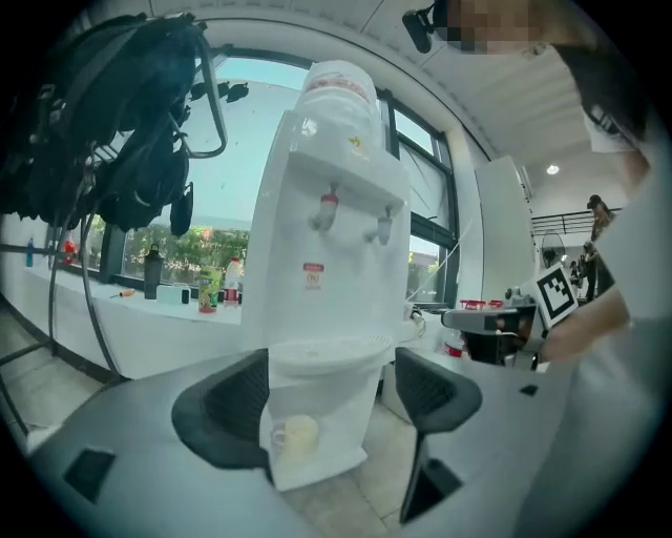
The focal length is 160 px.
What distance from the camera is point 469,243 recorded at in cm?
129.9

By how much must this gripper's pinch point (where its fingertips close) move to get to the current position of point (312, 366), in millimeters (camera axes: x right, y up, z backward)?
(-39, -79, -86)

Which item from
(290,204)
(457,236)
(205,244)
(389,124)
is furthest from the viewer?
(457,236)

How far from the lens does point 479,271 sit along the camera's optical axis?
119.1 centimetres

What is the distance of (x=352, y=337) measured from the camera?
0.28 m

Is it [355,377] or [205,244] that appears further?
[205,244]

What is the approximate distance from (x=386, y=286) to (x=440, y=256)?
4.784 ft

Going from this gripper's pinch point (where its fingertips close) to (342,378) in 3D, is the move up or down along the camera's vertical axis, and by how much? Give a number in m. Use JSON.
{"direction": "down", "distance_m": 0.177}

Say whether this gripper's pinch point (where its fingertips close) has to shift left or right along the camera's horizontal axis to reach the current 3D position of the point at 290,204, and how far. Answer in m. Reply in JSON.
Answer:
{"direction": "left", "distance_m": 0.076}

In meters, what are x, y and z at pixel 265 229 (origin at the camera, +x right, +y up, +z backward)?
(-0.089, 0.050, -0.189)

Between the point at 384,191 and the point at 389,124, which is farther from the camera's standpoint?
the point at 389,124

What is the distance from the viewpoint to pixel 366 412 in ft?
1.08

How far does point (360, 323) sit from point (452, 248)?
1.65 meters

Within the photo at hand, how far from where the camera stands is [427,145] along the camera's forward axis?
1492 mm

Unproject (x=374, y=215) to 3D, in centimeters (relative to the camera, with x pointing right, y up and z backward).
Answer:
(7.8, 10.5, -30.1)

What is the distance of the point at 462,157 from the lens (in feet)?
4.36

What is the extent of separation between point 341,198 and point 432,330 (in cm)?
91.3

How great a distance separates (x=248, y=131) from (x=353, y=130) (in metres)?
0.99

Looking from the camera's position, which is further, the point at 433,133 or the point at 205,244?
the point at 433,133

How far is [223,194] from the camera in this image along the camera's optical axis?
2.373ft

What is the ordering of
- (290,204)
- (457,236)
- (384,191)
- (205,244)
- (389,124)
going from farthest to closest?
(457,236) → (389,124) → (205,244) → (384,191) → (290,204)

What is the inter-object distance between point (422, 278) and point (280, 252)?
4.508ft

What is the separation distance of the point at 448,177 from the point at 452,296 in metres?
1.35

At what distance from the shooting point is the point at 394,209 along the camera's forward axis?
1.049ft

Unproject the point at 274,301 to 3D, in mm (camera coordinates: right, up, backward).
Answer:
(-89, -47, -224)

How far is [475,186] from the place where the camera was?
1227 mm

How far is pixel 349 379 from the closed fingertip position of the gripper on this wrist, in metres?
0.27
